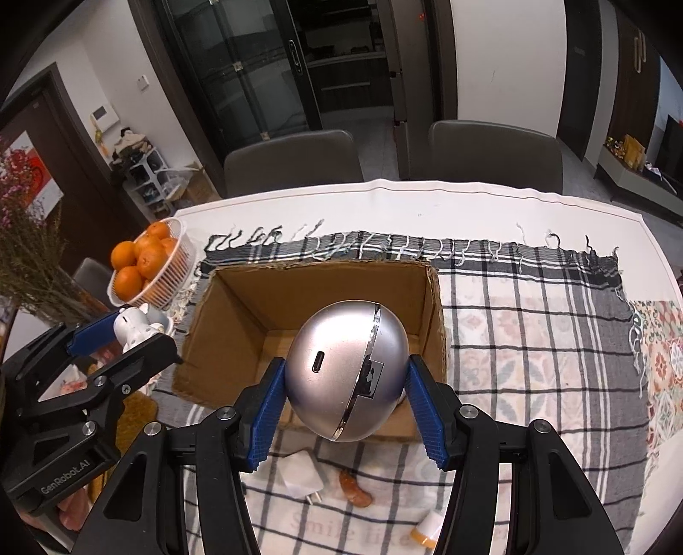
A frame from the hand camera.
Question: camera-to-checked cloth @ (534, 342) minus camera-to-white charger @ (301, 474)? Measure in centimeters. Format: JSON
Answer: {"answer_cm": 4.7}

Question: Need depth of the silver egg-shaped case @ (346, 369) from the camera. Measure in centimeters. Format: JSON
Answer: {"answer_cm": 9.7}

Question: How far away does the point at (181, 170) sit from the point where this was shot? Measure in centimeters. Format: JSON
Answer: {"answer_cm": 134.3}

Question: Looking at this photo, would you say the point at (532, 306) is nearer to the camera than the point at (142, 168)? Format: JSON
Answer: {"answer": true}

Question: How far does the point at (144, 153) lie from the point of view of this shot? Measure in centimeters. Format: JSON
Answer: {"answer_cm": 116.5}

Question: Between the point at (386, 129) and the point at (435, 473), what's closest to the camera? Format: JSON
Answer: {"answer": "point at (435, 473)"}

